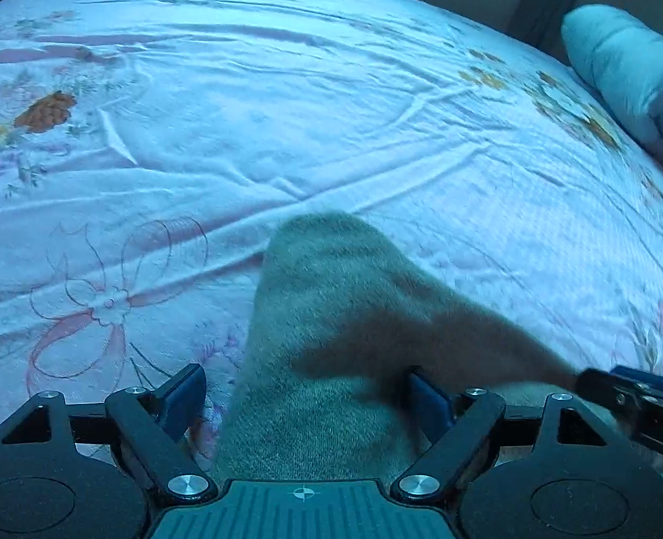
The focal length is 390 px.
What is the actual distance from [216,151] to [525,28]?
169.7 cm

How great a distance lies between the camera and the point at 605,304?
0.271 metres

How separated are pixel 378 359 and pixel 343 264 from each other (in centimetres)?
3.8

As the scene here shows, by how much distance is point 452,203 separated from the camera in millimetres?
286

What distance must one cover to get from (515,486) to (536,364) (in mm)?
139

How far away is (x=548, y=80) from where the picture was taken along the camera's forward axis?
74.2 centimetres

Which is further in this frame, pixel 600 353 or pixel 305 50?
pixel 305 50

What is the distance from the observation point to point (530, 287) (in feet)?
0.829

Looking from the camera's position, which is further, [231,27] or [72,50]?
[231,27]

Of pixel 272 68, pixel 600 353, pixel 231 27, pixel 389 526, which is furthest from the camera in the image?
pixel 231 27

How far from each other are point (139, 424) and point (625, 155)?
836 millimetres

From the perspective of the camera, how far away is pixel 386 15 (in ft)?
2.183

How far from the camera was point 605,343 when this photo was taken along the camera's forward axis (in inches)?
9.51

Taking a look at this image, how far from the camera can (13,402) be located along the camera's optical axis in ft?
0.393

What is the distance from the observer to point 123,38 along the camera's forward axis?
0.363 meters

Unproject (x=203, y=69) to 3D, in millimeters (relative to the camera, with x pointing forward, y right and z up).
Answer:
(338, -123, 198)

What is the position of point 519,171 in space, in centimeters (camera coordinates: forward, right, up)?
(36.1, 19.2, 9.9)

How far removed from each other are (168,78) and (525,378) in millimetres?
368

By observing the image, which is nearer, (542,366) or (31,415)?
(31,415)

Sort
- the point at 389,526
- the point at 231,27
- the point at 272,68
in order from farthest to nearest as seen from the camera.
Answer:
the point at 231,27 → the point at 272,68 → the point at 389,526

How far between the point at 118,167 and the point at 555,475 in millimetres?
275

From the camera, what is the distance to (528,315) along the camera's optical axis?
235mm

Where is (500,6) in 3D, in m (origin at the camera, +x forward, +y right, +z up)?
(1.310, 0.754, 1.132)
